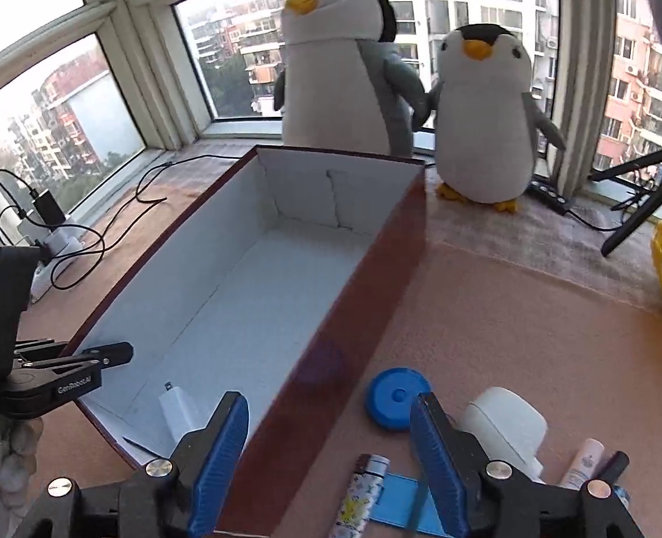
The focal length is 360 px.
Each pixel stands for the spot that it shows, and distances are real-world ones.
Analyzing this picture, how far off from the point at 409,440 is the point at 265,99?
24.38 inches

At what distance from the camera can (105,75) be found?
542 millimetres

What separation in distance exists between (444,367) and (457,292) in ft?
0.26

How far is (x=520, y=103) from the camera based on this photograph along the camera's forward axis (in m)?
0.30

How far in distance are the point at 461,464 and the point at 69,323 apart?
0.51m

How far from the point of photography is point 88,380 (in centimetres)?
19.5

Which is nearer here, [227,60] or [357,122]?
[357,122]

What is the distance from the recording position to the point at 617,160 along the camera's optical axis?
0.36 metres

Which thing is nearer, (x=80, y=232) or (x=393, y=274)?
(x=393, y=274)

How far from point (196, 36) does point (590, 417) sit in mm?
821

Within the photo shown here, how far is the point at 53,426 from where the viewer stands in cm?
28.3

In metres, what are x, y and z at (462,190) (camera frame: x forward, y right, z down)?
(0.401, 0.156, -0.096)

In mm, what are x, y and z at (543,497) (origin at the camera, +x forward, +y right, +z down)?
(61, 51, 52)

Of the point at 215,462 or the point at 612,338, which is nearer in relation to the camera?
the point at 215,462

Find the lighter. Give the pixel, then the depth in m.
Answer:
(356,512), 0.197 m

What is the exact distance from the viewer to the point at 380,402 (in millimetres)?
250

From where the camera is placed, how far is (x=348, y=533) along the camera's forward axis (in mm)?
187

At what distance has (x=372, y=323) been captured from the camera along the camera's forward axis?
0.27m
